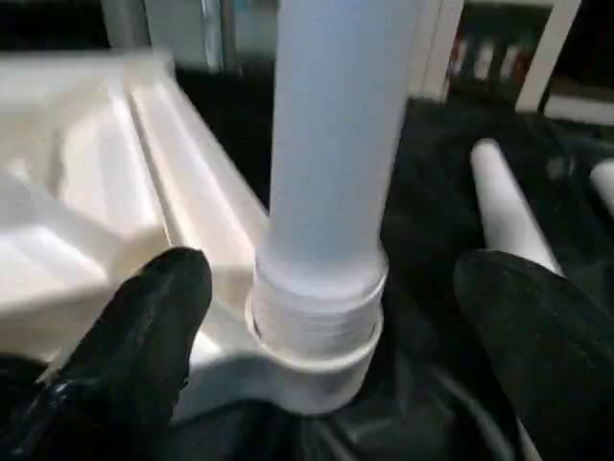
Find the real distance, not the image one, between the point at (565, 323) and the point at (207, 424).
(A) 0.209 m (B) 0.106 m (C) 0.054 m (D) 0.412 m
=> (B) 0.106 m
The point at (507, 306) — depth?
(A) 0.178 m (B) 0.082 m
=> (B) 0.082 m
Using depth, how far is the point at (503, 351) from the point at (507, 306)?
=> 0.010 m.
